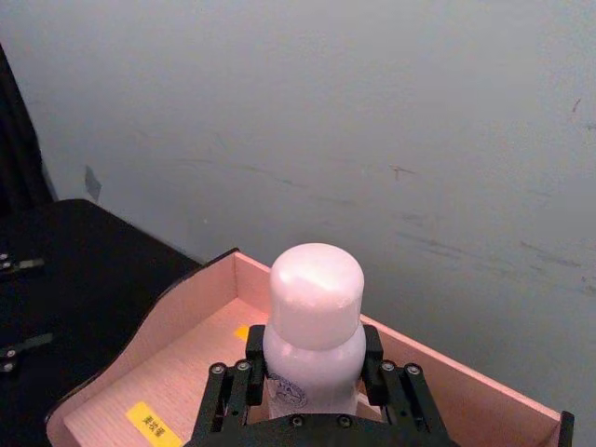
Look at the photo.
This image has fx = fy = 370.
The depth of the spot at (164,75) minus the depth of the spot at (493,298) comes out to 147 mm.
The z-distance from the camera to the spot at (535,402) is 214 mm.
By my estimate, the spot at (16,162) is 779 mm from the camera.
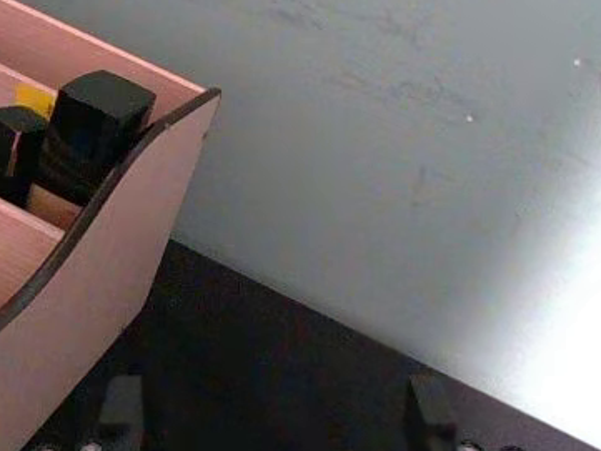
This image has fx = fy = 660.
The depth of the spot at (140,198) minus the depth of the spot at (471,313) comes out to -171 mm.
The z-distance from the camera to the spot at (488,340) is 438 mm.
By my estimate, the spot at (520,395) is 448 mm from the camera.
